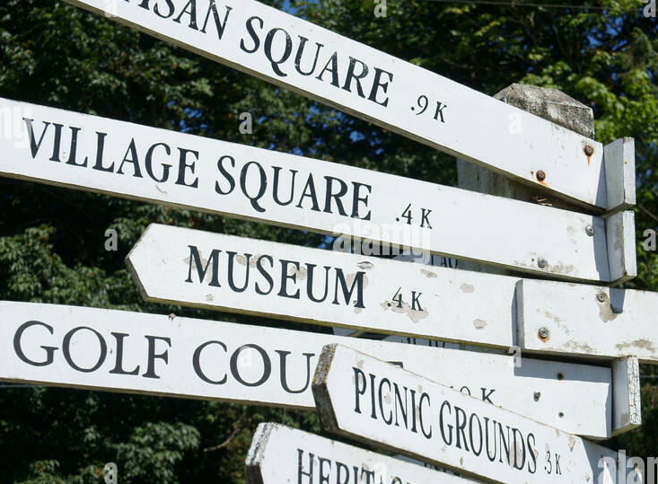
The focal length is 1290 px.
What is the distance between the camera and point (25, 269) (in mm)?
15154

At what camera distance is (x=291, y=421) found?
16094mm

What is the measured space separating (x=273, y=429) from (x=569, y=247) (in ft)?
4.24

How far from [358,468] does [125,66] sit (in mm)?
14833

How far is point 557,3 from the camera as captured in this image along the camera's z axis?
67.6 ft

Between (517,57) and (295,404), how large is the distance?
737 inches

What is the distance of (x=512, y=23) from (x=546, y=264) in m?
18.3

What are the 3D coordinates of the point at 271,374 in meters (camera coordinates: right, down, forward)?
(-0.13, 0.30, 2.94)

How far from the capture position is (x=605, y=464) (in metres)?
3.19

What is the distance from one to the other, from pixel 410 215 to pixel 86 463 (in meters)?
12.8

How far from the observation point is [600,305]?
10.8ft

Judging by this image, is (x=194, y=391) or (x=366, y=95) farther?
(x=366, y=95)

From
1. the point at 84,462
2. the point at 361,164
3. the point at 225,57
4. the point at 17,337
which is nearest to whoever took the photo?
the point at 17,337

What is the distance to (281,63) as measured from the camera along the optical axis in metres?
3.33

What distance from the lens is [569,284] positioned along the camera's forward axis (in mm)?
3280

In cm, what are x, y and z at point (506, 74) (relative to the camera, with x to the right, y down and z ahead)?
(293, -275, 2122)

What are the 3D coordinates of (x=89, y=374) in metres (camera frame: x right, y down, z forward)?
(-0.51, 0.28, 2.75)

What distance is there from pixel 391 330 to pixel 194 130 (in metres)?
15.5

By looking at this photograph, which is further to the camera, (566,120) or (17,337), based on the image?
(566,120)

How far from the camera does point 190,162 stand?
123 inches

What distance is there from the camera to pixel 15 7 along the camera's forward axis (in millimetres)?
17434

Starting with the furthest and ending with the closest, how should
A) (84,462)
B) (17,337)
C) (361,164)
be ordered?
1. (361,164)
2. (84,462)
3. (17,337)

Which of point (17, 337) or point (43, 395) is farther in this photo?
point (43, 395)
